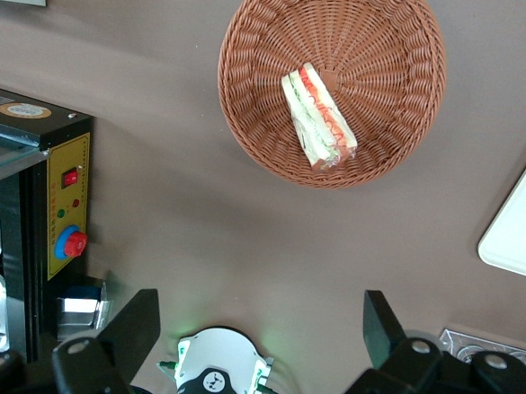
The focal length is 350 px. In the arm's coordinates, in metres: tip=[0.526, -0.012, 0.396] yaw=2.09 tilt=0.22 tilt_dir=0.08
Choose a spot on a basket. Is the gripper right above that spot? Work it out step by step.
Basket: at (352, 19)
Spot straight below the gripper: (301, 136)
Error right in the picture ≈ 0.064 m
Error up in the picture ≈ 0.143 m
Picture right, in the arm's axes = (cos(yaw), sin(yaw)) = (cos(2.09), sin(2.09)) = (-0.496, 0.868)
Picture up, in the arm's axes = (-sin(yaw), cos(yaw)) = (-0.868, -0.496)
Move = error right · picture right + error up · picture up = 0.064 · (-0.496, 0.868) + 0.143 · (-0.868, -0.496) = (-0.156, -0.015) m
Goal = tip + move = (0.526, -0.012) + (-0.156, -0.015) = (0.370, -0.027) m
Distance to move = √((-0.156)² + (-0.015)²) = 0.157 m
Lined up (within 0.02 m)? 0.157 ≥ 0.02, so no
